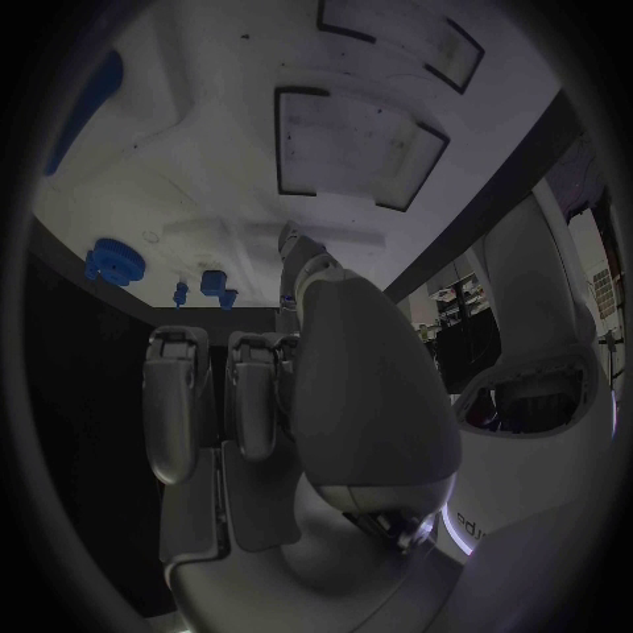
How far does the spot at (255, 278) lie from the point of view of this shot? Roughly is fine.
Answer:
18 cm
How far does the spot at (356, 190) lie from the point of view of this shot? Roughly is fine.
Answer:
8 cm
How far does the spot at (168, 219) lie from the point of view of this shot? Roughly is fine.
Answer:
10 cm
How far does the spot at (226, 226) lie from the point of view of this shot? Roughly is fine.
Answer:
11 cm
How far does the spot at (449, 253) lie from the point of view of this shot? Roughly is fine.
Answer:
15 cm
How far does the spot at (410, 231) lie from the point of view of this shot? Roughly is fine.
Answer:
13 cm
